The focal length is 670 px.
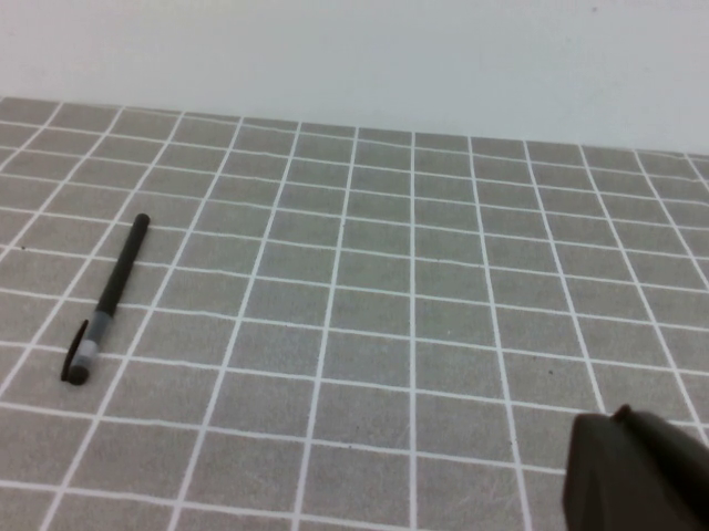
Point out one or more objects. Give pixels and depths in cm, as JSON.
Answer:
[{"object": "pen", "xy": [120, 271], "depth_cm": 38.5}]

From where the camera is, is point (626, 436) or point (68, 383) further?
point (68, 383)

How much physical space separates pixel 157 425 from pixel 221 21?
0.332 m

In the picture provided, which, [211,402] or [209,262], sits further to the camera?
[209,262]

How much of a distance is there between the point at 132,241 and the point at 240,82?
197 millimetres

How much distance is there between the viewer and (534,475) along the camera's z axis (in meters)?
0.308

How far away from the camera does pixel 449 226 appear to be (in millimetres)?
464

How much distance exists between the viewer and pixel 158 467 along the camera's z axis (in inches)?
11.48

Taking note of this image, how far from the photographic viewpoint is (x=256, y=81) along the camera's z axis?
0.543m

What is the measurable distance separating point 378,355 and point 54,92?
0.374 m

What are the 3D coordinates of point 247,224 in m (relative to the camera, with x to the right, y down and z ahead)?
(-0.069, -0.037, 0.444)

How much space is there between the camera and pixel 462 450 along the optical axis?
0.315 m

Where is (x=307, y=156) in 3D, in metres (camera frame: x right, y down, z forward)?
(-0.035, -0.097, 0.523)

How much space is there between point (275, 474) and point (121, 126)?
348 mm

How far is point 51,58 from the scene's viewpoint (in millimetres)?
532

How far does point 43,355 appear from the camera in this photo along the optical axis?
1.104ft

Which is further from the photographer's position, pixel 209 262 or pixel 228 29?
pixel 228 29

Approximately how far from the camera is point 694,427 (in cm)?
34.1
